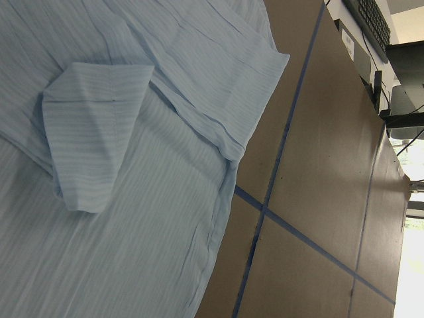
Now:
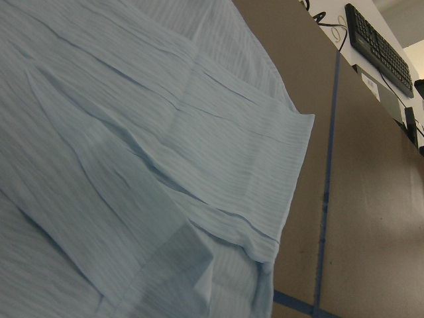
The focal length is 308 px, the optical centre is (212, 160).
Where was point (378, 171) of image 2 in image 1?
[335, 117]
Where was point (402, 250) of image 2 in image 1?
[341, 185]
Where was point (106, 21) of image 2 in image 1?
out of view
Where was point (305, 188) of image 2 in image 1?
[272, 116]
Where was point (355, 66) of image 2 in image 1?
[337, 21]
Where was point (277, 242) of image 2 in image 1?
[244, 148]
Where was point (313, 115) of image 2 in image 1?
[288, 55]
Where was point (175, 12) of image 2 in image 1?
out of view
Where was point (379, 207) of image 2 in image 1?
[329, 146]
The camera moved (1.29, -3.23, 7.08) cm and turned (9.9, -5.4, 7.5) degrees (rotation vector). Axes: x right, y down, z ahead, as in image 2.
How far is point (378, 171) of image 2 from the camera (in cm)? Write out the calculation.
Match in image 1: (335, 117)
Lens distortion: small
Without the rotation = (335, 117) rotated by (-9.9, 5.4, -7.5) degrees = (365, 152)
Shift in y = 152 - 171 = -19 px
Pixels from centre = 152 - 160 = -8 px
Depth = (focal length * move down - pixels from centre * move ahead) / shift = (308 * (-3.23) - (-8) * 7.08) / (-19) = (-994.84 - (-56.64)) / (-19) = -938.2 / (-19) = 49.4 cm
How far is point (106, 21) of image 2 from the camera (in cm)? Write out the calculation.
Match in image 1: out of view, so can't triangulate
Depth: about 22.3 cm
